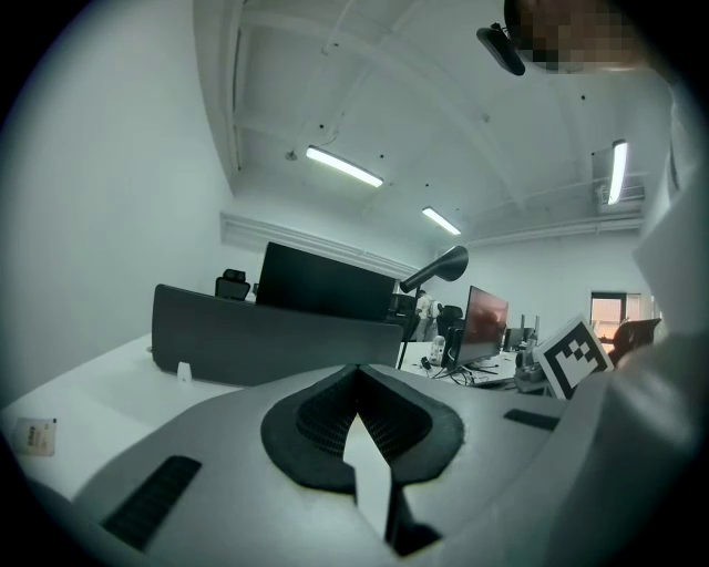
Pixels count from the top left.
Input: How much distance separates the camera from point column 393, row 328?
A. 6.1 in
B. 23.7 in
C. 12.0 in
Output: B
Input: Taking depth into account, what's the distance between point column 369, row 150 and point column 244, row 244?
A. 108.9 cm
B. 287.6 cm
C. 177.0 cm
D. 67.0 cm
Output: B
